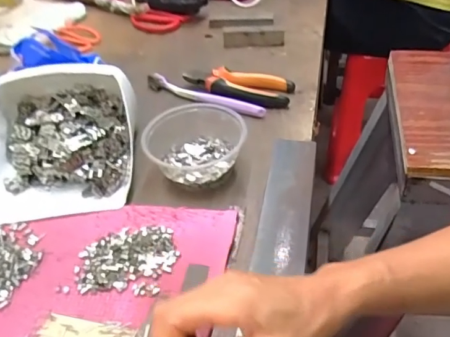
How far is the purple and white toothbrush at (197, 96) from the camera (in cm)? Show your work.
Opposite edges: (147, 78), (264, 116)
Actual size across the view ≈ 16.4 cm
Size in pixels = √((264 - 147)² + (116 - 78)²) = 123 px
Focal length ≈ 440 px
Depth = focal length × actual size / size in pixels = 440 × 16.4 / 123 = 58.7 cm
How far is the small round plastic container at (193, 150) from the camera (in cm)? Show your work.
Opposite edges: (140, 140), (245, 140)
Actual size across the view ≈ 11.5 cm
Size in pixels = 245 - 140 = 105 px
Depth = focal length × actual size / size in pixels = 440 × 11.5 / 105 = 48.2 cm
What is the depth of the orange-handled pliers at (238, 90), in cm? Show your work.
Opposite edges: (182, 75), (289, 99)
Actual size across the view ≈ 14.9 cm
Size in pixels = √((289 - 182)² + (99 - 75)²) = 110 px
Depth = focal length × actual size / size in pixels = 440 × 14.9 / 110 = 59.6 cm
